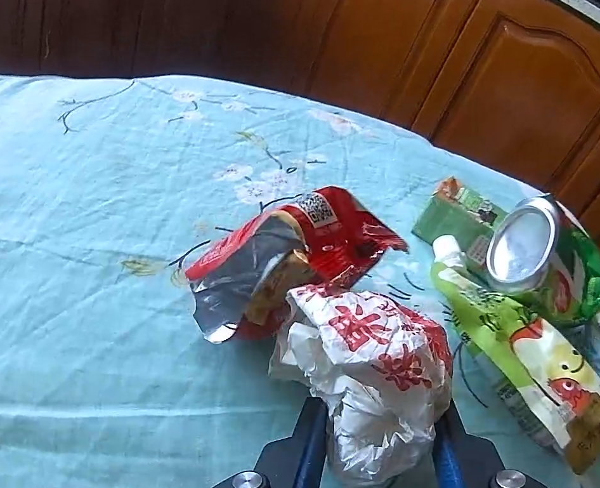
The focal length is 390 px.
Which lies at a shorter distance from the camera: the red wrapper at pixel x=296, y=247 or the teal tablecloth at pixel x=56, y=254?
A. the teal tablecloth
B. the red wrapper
B. the red wrapper
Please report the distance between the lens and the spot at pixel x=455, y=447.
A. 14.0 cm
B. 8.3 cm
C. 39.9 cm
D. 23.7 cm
B. 8.3 cm
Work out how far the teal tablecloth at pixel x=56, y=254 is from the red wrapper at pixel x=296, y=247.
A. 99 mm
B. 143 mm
B. 143 mm
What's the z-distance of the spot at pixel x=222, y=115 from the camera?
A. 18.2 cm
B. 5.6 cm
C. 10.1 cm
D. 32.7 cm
D. 32.7 cm
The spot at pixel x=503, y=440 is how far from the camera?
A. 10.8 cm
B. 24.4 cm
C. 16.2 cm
C. 16.2 cm
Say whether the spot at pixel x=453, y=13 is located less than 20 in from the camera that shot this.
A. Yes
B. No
B. No
